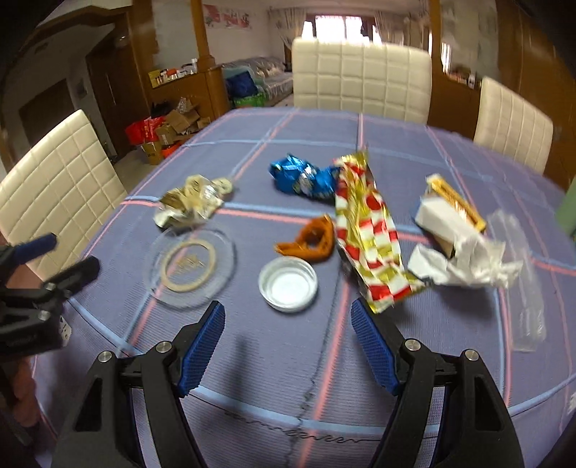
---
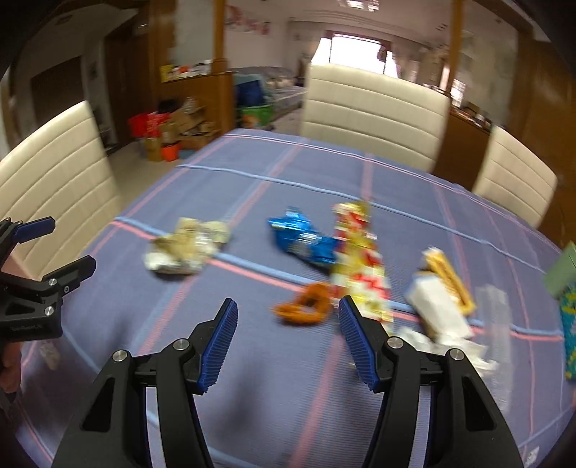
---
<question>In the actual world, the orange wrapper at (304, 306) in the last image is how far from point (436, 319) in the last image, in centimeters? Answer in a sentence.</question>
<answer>Measured point to point, the orange wrapper at (304, 306) in the last image and point (436, 319) in the last image are 12.0 centimeters apart.</answer>
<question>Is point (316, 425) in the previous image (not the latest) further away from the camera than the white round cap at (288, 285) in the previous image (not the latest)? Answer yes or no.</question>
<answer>No</answer>
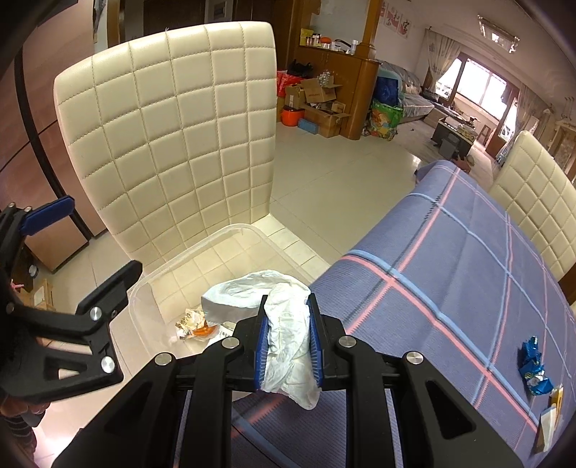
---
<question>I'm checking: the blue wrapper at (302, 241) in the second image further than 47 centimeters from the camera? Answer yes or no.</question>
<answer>No</answer>
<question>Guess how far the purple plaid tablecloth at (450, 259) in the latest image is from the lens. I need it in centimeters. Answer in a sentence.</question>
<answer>From the lens, the purple plaid tablecloth at (450, 259) in the latest image is about 20.1 centimeters away.</answer>
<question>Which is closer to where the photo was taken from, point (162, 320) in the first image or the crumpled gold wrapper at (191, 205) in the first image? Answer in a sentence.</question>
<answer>Comparing point (162, 320) in the first image and the crumpled gold wrapper at (191, 205) in the first image, the smaller distance from the camera belongs to point (162, 320) in the first image.</answer>
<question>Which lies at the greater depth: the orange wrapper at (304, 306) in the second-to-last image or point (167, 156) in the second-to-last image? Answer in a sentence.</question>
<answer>When the orange wrapper at (304, 306) in the second-to-last image and point (167, 156) in the second-to-last image are compared by camera distance, the farther is point (167, 156) in the second-to-last image.</answer>
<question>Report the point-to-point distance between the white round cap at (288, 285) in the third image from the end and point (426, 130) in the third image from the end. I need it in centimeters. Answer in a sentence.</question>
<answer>In the real scene, the white round cap at (288, 285) in the third image from the end and point (426, 130) in the third image from the end are separated by 46.0 centimeters, point to point.</answer>
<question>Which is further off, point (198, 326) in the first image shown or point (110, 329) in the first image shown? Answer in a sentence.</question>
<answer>Between point (110, 329) in the first image shown and point (198, 326) in the first image shown, the one that lies farther from the camera is point (110, 329) in the first image shown.</answer>
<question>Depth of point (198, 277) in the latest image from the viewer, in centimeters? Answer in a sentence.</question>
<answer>Point (198, 277) in the latest image has a depth from the camera of 49.5 centimeters.</answer>
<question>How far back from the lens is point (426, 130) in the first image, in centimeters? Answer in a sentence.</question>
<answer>Seen from the camera, point (426, 130) in the first image lies at a depth of 36.6 centimeters.</answer>
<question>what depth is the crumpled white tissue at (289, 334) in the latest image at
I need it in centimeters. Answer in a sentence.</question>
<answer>The range from the camera to the crumpled white tissue at (289, 334) in the latest image is 9.3 centimeters.</answer>
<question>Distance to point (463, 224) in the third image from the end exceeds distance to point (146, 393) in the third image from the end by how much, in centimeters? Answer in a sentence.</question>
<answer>Seen from the camera, point (463, 224) in the third image from the end lies further off than point (146, 393) in the third image from the end by about 9.9 centimeters.</answer>
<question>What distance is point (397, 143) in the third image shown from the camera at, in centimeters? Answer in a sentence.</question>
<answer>The distance from the camera to point (397, 143) in the third image shown comes out to 215.2 centimeters.</answer>
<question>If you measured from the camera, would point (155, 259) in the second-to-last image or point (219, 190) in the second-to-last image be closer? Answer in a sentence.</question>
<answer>Of the two, point (155, 259) in the second-to-last image and point (219, 190) in the second-to-last image, the one nearest the camera is point (155, 259) in the second-to-last image.</answer>
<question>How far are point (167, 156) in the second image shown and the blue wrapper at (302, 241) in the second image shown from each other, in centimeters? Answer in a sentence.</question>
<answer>distance from point (167, 156) in the second image shown to the blue wrapper at (302, 241) in the second image shown is roughly 239.0 centimeters</answer>
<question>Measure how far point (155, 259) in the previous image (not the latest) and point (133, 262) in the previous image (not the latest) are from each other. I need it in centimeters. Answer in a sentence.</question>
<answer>The estimated distance from point (133, 262) in the previous image (not the latest) to point (155, 259) in the previous image (not the latest) is 4.4 centimeters.</answer>
